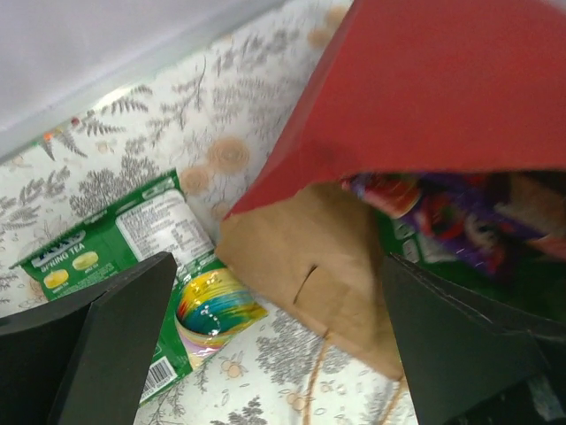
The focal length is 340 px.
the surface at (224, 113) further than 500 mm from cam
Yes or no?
no
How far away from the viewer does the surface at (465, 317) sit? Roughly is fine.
The distance between the lens and the surface at (465, 317) is 83 mm.
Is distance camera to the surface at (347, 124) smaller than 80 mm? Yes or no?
no
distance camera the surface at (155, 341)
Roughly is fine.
Along the camera's viewing axis, the surface at (155, 341) is 130 mm out.
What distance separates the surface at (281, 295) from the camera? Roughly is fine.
The estimated depth of the surface at (281, 295) from the camera is 295 mm.
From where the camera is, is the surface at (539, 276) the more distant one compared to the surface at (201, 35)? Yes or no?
no
